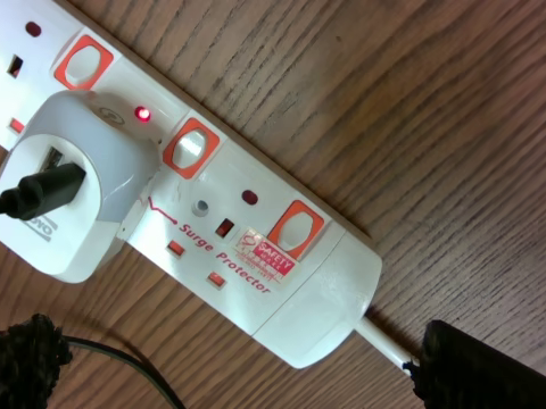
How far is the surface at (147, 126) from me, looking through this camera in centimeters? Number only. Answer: 14.3
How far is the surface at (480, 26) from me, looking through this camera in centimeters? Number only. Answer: 14.6
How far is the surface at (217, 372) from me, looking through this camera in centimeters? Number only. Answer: 20.8
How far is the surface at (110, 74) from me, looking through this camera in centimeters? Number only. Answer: 14.2
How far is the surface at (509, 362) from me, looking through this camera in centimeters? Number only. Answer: 7.3
